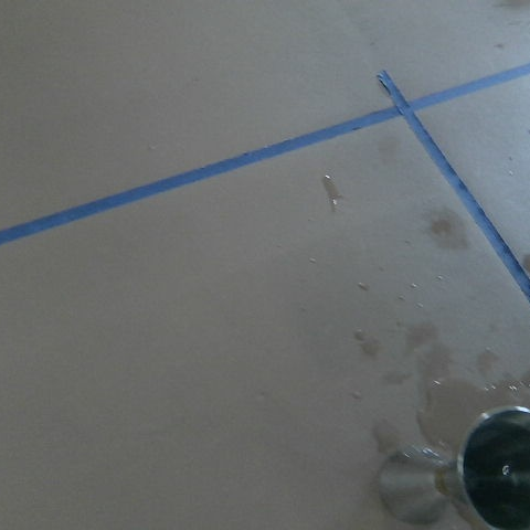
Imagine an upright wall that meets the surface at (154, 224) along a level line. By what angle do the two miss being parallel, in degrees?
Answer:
Approximately 90 degrees.
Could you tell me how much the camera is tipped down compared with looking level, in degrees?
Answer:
Approximately 65 degrees.
